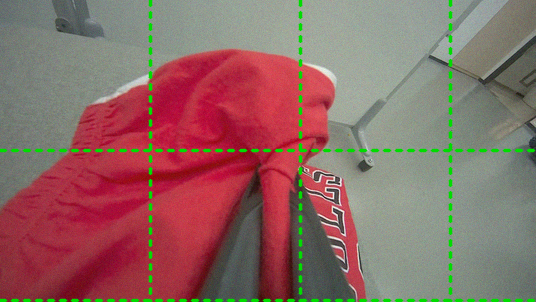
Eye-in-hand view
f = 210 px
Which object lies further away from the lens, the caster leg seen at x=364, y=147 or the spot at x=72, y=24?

the caster leg seen at x=364, y=147

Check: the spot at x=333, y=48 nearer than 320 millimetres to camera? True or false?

false

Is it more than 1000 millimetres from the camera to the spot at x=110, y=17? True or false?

false

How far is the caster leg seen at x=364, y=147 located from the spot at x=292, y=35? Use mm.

575 millimetres

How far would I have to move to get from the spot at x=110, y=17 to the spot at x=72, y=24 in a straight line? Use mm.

101 millimetres

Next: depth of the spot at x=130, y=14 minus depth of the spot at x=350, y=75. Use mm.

-233 millimetres

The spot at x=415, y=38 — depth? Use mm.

660 millimetres

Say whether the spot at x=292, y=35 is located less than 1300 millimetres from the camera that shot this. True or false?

true

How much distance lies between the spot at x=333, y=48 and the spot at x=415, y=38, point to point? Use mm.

283 millimetres

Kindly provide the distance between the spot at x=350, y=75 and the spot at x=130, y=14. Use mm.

693 millimetres

